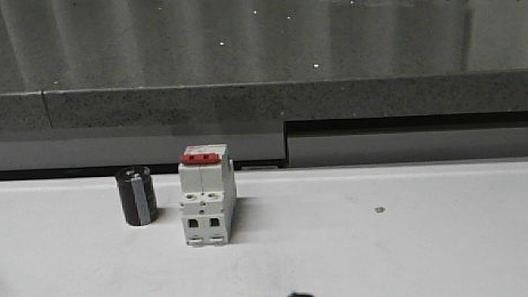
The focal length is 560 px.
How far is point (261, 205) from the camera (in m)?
0.519
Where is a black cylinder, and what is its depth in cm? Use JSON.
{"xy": [133, 178], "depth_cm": 48.0}
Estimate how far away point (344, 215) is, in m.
0.495
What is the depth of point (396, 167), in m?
0.568
